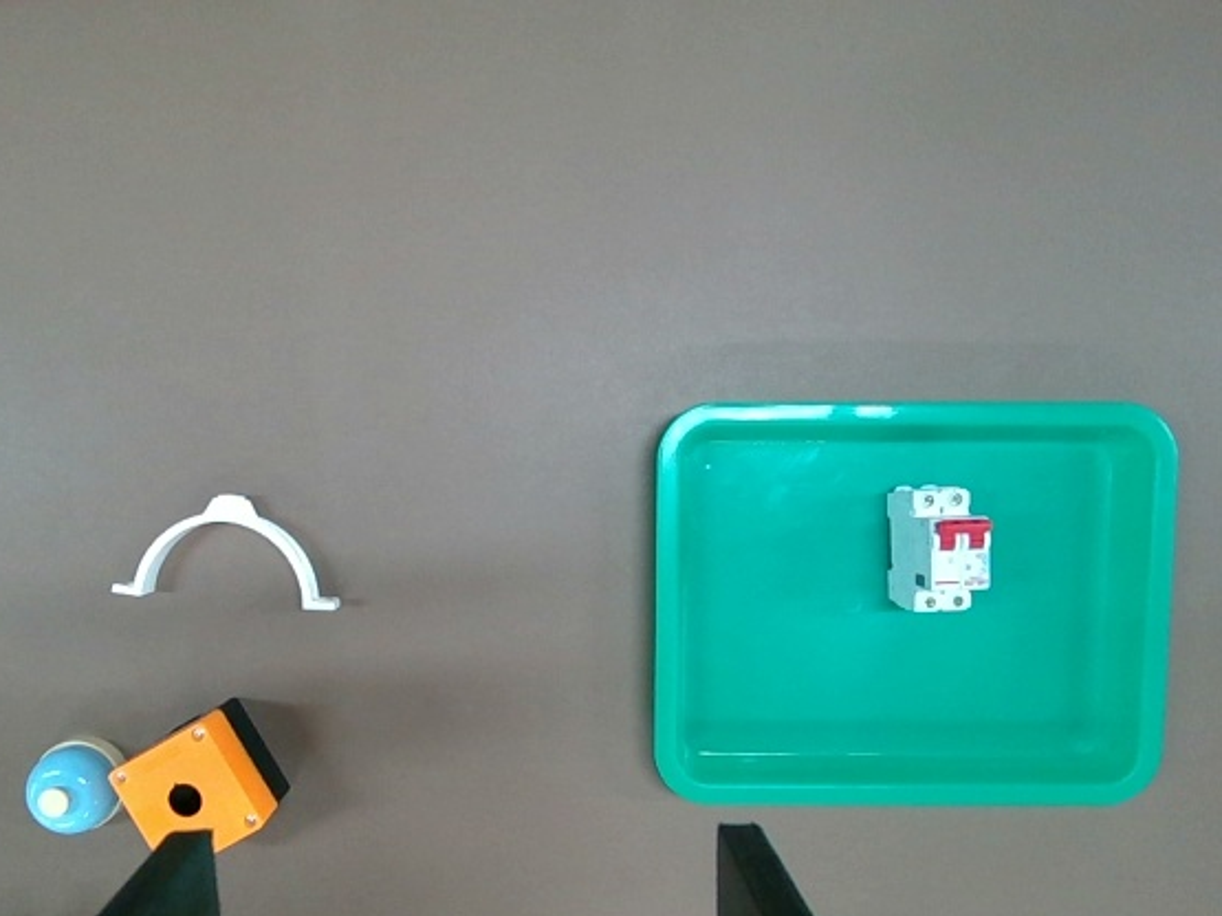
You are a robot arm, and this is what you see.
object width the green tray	33 centimeters.
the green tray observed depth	54 centimeters.
